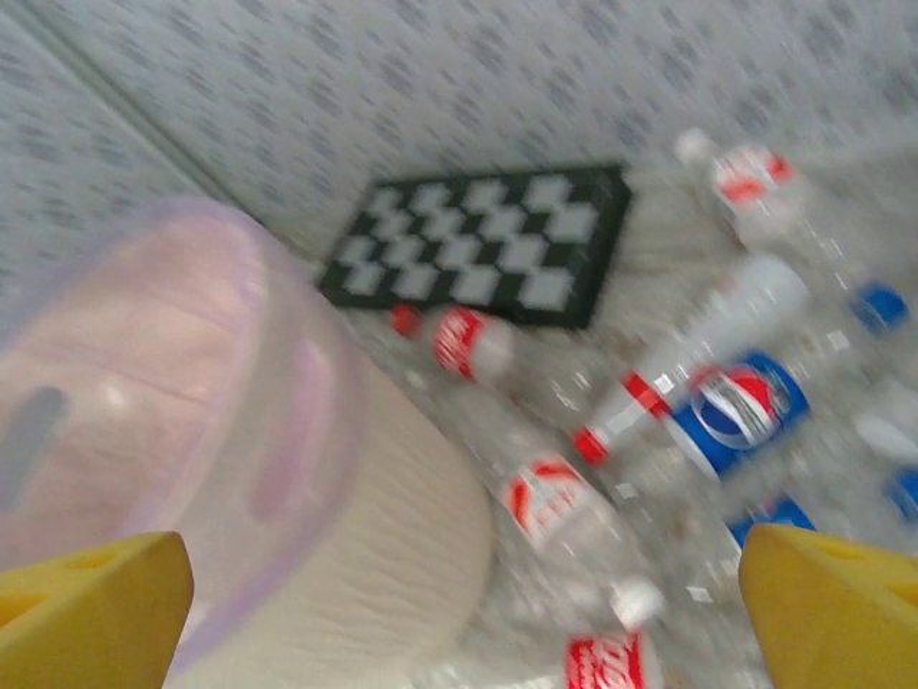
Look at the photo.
1. Give the lateral move that would center the gripper on the red cap near (584, 441).
(a) 10 cm left (b) 10 cm right
b
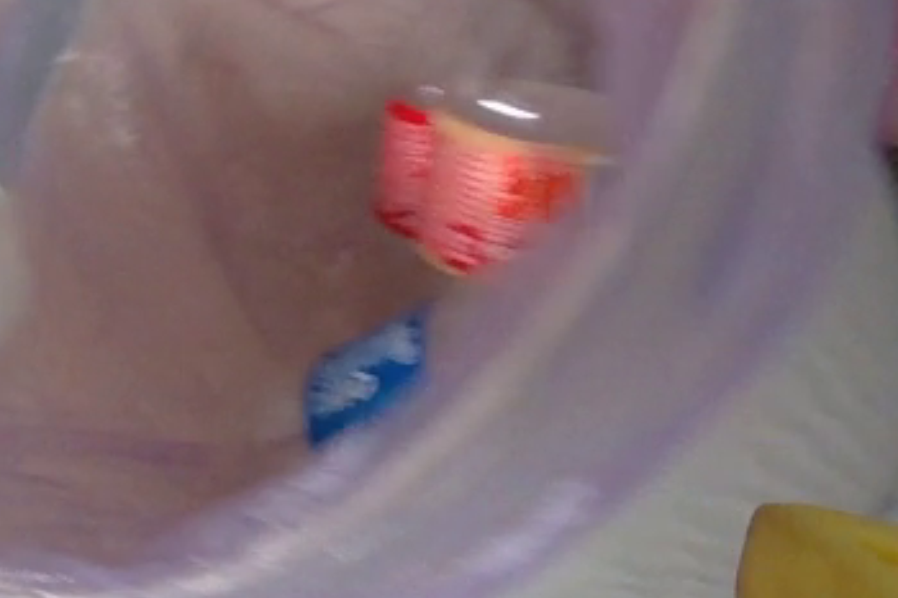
2. Give the lateral move that would center the gripper on the red-and-white label near (409, 124).
(a) 3 cm right (b) 3 cm left
a
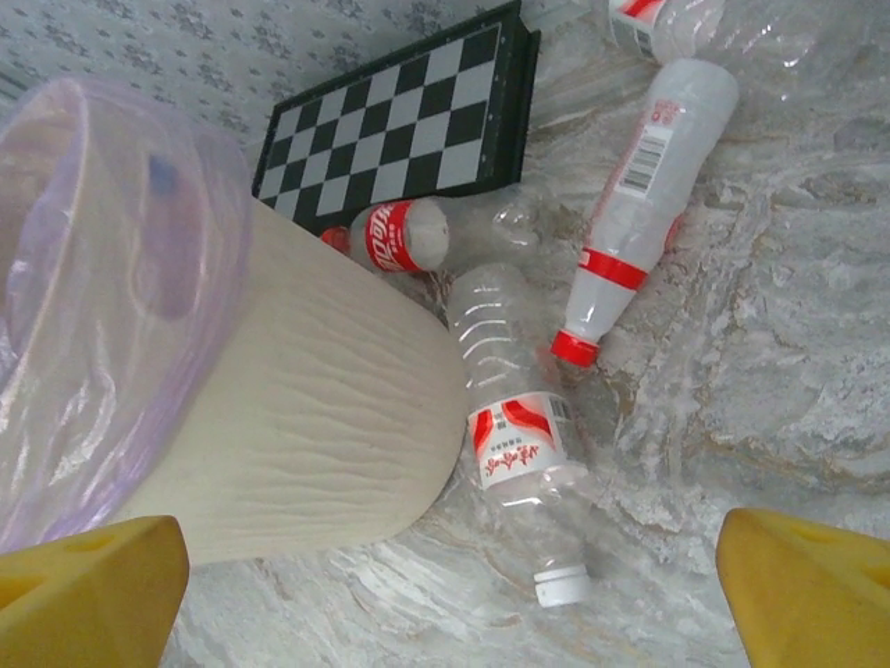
3. Give the lateral move that would center the gripper on the white label near (518, 432).
(a) 4 cm left (b) 4 cm right
b
